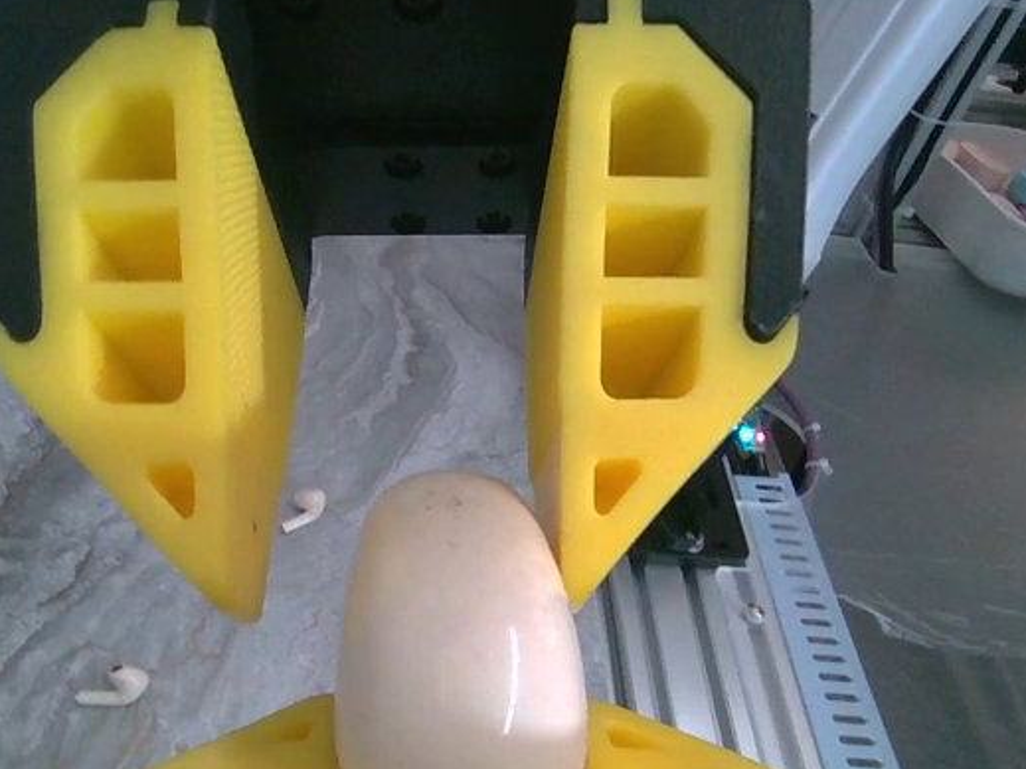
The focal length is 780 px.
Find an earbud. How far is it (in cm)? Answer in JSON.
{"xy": [129, 683], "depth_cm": 34.7}
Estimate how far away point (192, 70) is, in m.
0.081
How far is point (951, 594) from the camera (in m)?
0.450
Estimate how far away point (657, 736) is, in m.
0.076
